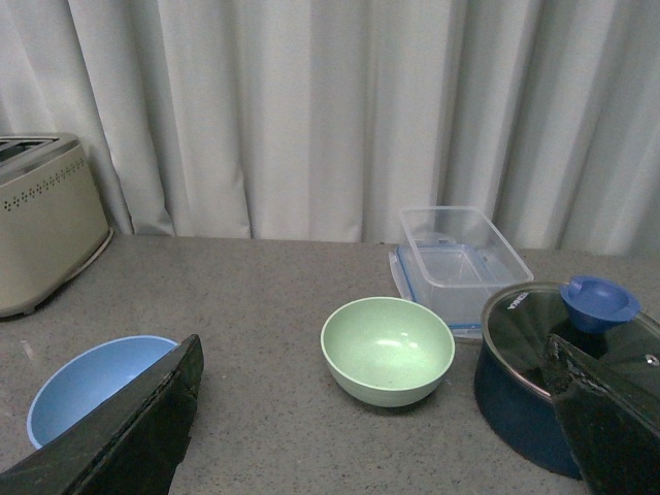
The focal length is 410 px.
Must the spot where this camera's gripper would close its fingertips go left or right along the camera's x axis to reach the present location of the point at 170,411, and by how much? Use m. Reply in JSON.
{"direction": "left", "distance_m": 0.040}

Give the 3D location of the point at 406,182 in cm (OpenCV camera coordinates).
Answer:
(12.1, -11.1, 64.9)

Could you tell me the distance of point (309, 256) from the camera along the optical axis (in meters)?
0.672

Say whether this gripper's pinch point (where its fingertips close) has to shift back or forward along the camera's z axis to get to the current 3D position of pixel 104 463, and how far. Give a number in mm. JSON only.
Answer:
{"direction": "back", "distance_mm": 36}

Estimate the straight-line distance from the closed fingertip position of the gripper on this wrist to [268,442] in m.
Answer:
0.324

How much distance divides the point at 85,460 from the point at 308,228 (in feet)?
2.104

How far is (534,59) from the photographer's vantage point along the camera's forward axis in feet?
1.897

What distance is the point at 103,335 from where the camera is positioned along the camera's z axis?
514 millimetres

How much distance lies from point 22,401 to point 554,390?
51.7 cm

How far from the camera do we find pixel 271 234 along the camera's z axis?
717 mm

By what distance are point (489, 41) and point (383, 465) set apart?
543 mm

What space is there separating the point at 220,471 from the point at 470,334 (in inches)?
12.05

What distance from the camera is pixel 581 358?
8.8 cm

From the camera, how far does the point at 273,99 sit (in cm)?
58.8

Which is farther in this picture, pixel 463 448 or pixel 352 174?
pixel 352 174

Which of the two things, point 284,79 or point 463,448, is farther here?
point 284,79

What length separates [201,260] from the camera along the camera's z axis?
66.9cm

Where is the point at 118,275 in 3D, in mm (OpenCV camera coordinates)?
(-329, 36, 634)

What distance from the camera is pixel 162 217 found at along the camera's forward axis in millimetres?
714

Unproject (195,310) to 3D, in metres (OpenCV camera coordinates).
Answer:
(-0.181, 0.078, 0.551)

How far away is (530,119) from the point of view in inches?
24.33

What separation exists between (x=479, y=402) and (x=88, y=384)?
1.266 ft

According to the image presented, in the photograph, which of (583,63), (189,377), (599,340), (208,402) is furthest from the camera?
(583,63)

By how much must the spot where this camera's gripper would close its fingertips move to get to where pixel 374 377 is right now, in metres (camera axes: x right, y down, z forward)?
(0.039, 0.111, 0.337)

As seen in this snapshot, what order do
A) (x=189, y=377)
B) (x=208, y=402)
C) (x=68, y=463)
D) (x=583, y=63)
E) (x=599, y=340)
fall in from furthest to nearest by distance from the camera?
(x=583, y=63)
(x=208, y=402)
(x=599, y=340)
(x=189, y=377)
(x=68, y=463)

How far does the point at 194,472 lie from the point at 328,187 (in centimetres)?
43.7

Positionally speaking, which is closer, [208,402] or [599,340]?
[599,340]
